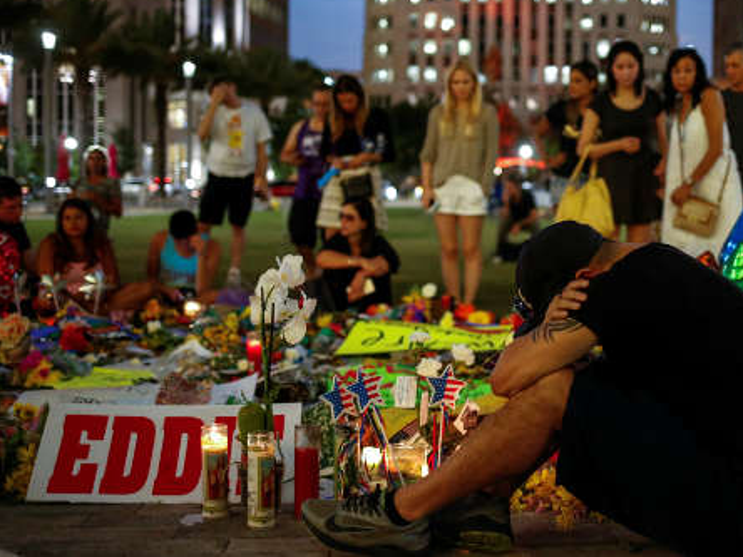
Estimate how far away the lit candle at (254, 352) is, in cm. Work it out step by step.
Endpoints: (255, 338), (255, 370)
True size: about 16.8 cm
Size in pixels = 370 - 338 = 32 px
Focal length: about 1180 px
Depth = focal length * true size / size in pixels = 1180 * 16.8 / 32 = 619.5 cm
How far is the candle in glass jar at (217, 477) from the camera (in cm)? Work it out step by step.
Endpoints: (215, 422), (215, 519)
True size: about 30.3 cm
Size in pixels = 519 - 422 = 97 px
Depth = focal length * true size / size in pixels = 1180 * 30.3 / 97 = 368.6 cm
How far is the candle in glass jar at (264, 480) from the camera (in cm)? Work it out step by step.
Endpoints: (261, 432), (260, 529)
True size: about 29.7 cm
Size in pixels = sqrt((261 - 260)^2 + (529 - 432)^2) = 97 px
Depth = focal length * true size / size in pixels = 1180 * 29.7 / 97 = 361.3 cm
